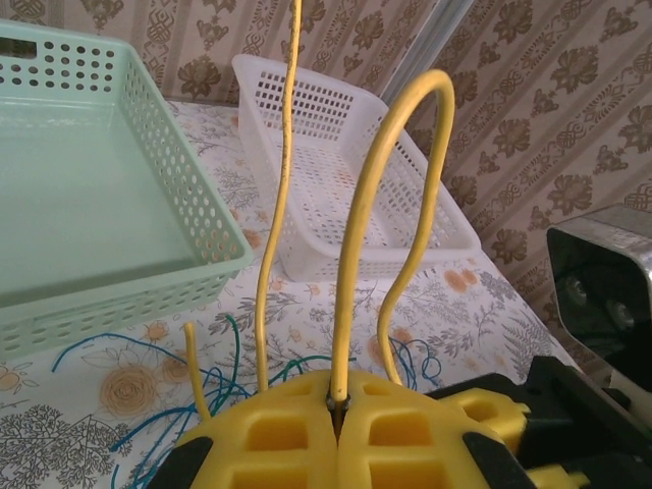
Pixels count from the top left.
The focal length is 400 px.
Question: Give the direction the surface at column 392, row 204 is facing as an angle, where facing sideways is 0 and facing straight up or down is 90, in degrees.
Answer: 11 degrees

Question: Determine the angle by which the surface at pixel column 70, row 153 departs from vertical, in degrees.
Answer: 90 degrees

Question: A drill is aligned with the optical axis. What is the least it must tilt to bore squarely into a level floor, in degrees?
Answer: 50 degrees

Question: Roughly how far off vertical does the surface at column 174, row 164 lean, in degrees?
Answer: 4 degrees

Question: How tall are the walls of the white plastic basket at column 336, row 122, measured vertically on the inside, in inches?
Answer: 4.0 inches

